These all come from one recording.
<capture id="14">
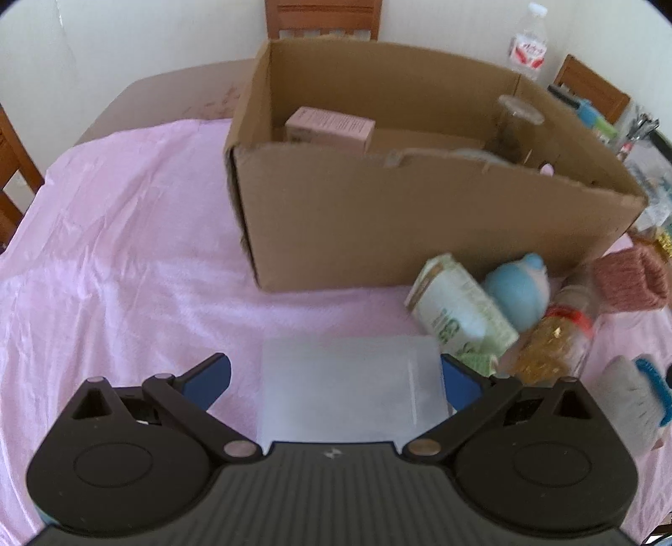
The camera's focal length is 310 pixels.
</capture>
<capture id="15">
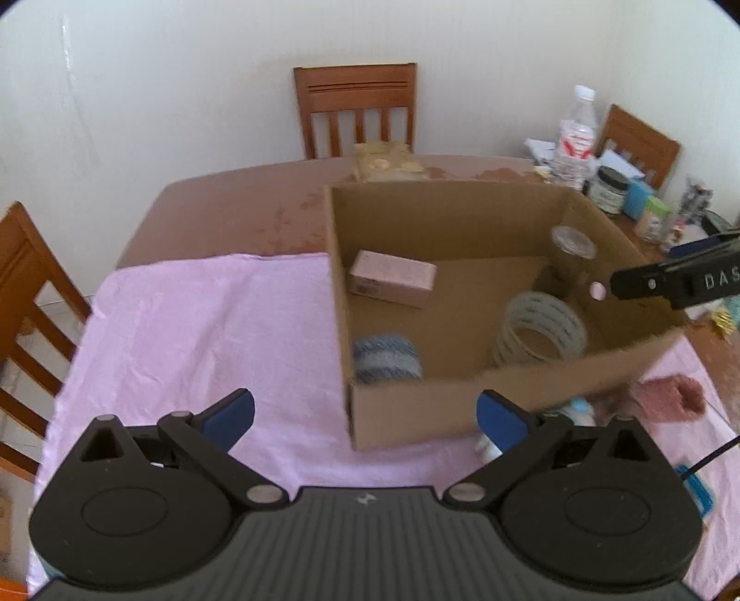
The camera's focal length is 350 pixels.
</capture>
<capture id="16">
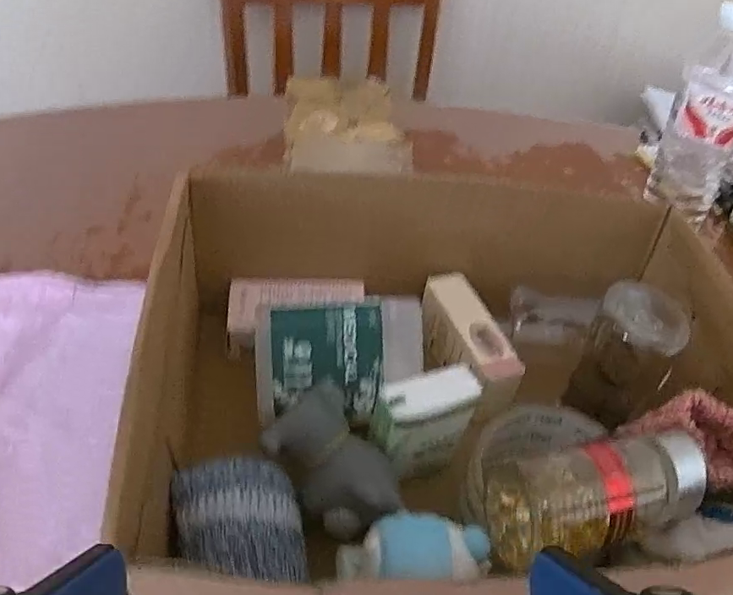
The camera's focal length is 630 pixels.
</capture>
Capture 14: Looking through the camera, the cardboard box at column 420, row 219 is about 14 cm away.
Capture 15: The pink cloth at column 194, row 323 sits 32 cm from the camera.
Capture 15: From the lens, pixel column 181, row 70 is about 75 cm away.
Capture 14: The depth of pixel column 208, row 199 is 24 cm.
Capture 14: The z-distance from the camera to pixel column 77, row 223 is 22 cm.
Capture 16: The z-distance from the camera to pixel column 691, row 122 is 45 cm.
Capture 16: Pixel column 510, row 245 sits 36 cm from the camera.
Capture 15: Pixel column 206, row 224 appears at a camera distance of 45 cm.
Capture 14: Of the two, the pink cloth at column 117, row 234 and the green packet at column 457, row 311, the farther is the pink cloth.
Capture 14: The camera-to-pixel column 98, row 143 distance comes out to 30 cm.
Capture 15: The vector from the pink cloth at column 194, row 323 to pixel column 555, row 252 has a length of 36 cm.
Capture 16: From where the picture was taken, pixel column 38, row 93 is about 105 cm away.
